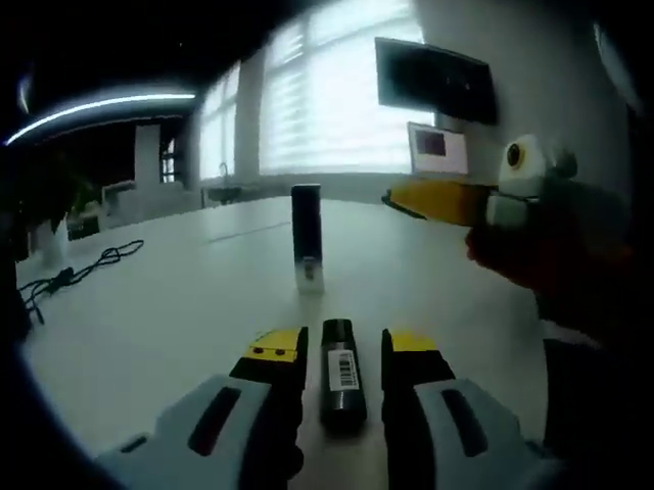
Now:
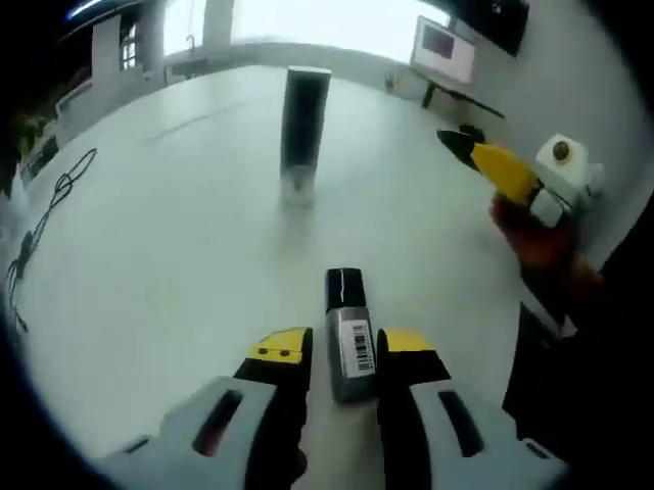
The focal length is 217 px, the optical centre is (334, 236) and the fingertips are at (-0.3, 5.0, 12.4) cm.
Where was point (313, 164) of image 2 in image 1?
[318, 256]
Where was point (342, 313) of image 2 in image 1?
[331, 347]
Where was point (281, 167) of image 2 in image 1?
[295, 263]
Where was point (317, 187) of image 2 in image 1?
[326, 274]
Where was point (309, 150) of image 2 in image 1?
[313, 244]
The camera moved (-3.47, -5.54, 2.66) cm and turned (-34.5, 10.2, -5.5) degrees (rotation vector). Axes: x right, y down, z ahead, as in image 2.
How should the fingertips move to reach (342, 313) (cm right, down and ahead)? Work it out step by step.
Match in image 1: (331, 347)
Lens distortion: too large to triangulate
Depth by eye ≈ 12.2 cm
Right of the camera ≈ 0.5 cm
Down from the camera ≈ 4.5 cm
Offset = (right, down, depth) − fingertips = (0.5, 4.5, 12.2) − (-0.3, 5.0, 12.4) = (0.8, -0.5, -0.2) cm
Between the fingers? yes
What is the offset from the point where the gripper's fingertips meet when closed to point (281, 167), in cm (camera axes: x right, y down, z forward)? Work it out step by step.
Match in image 1: (295, 263)
Lens distortion: too large to triangulate
Depth by eye ≈ 16.4 cm
Right of the camera ≈ -4.2 cm
Down from the camera ≈ -5.5 cm
Offset = (right, down, depth) − fingertips = (-4.2, -5.5, 16.4) − (-0.3, 5.0, 12.4) = (-3.9, -10.5, 4.0) cm
Between the fingers? no
